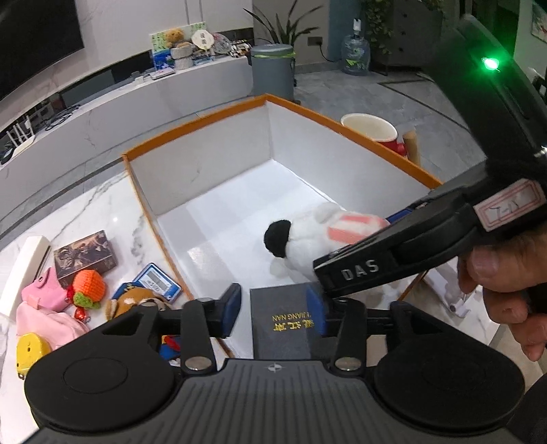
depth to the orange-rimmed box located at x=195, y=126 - 27.6 centimeters
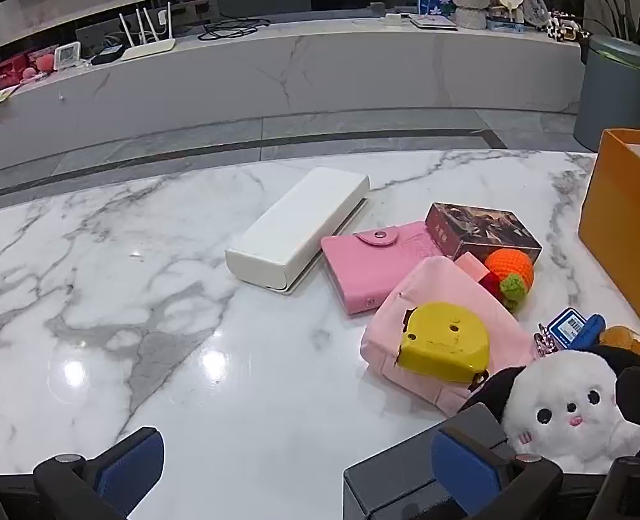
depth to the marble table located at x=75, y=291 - 38.9 centimeters
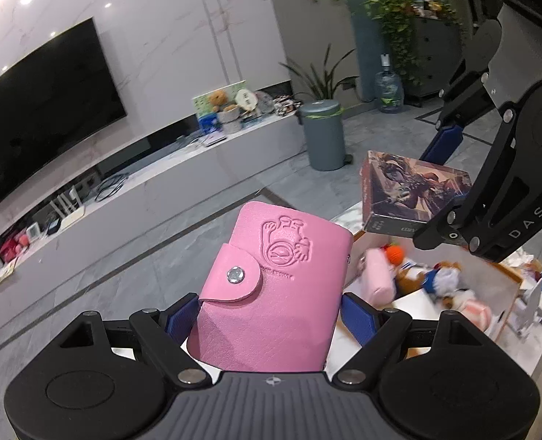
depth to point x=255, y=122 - 162.8 centimeters
